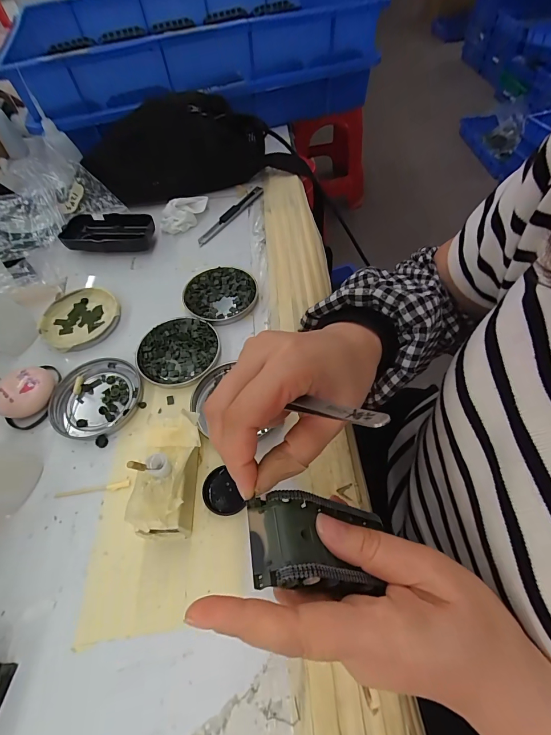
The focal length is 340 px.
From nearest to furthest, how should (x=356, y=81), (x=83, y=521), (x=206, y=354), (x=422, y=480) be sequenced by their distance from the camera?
(x=83, y=521)
(x=422, y=480)
(x=206, y=354)
(x=356, y=81)

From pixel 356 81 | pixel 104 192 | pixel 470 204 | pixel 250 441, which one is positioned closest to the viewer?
pixel 250 441

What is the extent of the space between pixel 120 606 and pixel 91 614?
1.9 cm

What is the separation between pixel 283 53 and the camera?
1.659 ft

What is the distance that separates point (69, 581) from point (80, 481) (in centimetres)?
6.9

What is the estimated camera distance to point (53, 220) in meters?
0.435

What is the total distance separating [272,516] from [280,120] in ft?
2.089

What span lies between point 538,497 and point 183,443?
8.49 inches

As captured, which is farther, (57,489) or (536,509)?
(57,489)

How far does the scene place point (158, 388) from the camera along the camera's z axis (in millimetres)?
310

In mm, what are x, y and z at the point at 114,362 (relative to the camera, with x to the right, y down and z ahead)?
(-156, -5, 330)

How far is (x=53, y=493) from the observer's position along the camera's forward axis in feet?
0.880

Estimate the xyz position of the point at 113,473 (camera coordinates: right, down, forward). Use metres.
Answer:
(-0.129, 0.085, 0.273)

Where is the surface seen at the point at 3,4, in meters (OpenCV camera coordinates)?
(-0.606, -0.807, 0.759)

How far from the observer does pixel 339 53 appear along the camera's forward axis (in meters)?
0.532

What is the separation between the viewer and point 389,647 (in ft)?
0.456

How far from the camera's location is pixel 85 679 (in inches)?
8.09

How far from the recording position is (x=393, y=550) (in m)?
0.167

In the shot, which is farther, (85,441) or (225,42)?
(225,42)

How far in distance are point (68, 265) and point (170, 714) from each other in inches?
17.14

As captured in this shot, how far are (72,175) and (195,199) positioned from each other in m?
0.171

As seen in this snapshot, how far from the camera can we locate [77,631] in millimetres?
219

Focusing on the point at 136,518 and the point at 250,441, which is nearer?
the point at 250,441
